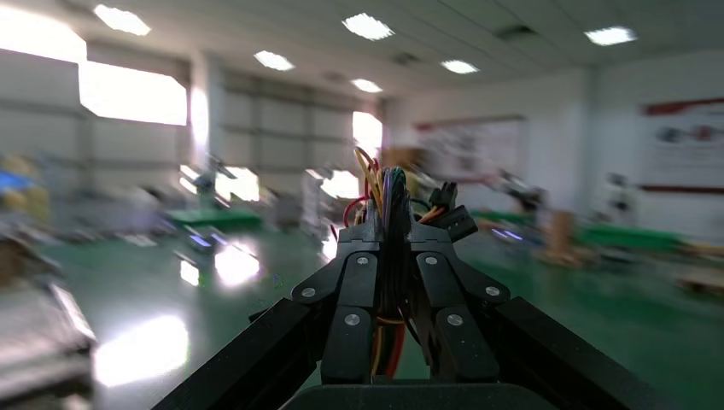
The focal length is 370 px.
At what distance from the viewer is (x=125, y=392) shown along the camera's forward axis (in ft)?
4.83

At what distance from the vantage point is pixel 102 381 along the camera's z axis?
60.56 inches
